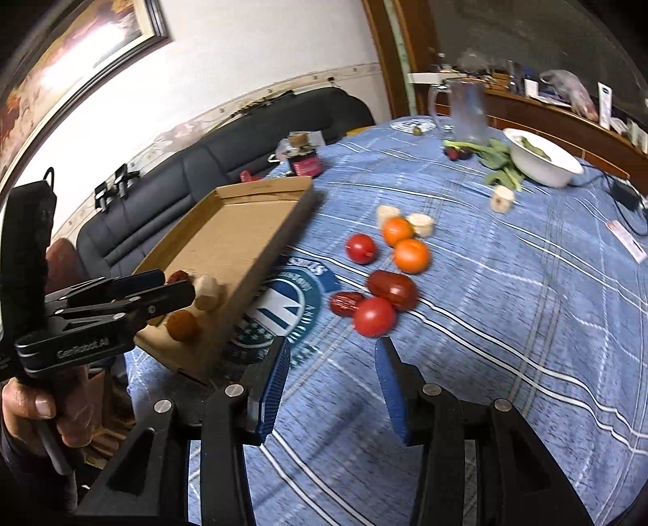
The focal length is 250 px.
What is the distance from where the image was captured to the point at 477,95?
30.2cm

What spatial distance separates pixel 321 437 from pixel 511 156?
0.466 metres

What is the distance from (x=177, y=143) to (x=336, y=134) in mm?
829

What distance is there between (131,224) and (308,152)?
1.073 meters

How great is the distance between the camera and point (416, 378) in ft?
0.277

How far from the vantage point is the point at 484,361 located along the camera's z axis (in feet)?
0.493

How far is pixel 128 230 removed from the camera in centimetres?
91.6

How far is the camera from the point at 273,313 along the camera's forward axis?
233 mm

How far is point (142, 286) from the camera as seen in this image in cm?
17.7

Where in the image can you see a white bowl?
(543, 162)

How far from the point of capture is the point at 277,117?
3.460 feet

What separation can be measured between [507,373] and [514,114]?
98.4 cm

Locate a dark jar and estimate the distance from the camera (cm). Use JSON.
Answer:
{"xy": [304, 160], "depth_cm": 40.4}

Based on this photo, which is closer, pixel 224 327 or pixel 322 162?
pixel 224 327

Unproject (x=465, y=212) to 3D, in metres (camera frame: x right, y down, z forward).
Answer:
(0.151, -0.075, 0.244)

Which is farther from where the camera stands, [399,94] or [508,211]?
[399,94]

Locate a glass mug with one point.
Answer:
[466, 109]

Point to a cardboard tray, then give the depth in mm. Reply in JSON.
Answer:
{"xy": [243, 227], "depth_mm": 353}

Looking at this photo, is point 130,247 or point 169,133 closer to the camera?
point 169,133

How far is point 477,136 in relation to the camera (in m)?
0.364

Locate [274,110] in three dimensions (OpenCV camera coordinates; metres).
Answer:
(-0.288, -0.867, 1.052)
